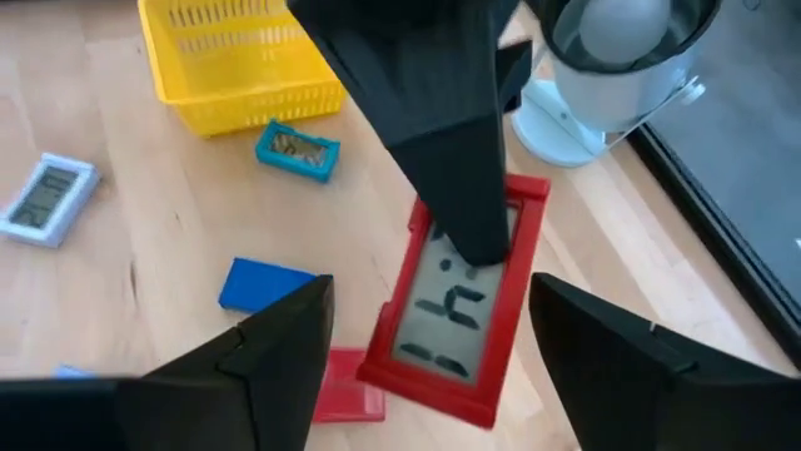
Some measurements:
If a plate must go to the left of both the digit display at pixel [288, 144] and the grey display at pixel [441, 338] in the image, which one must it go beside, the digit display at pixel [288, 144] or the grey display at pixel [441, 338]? The digit display.
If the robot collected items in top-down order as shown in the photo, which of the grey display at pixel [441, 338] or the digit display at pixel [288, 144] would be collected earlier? The digit display.
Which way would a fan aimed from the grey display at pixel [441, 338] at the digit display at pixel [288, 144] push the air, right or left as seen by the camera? Left.
